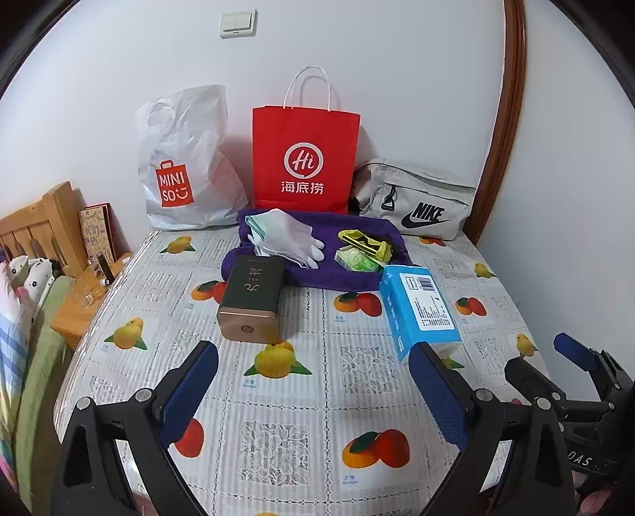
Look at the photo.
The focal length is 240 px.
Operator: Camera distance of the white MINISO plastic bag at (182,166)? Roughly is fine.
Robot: 39cm
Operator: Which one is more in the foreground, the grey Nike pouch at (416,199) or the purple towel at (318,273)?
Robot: the purple towel
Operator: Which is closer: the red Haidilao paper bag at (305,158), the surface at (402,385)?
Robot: the surface at (402,385)
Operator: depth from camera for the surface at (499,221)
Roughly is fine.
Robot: 62cm
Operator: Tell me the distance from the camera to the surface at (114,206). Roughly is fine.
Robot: 60cm
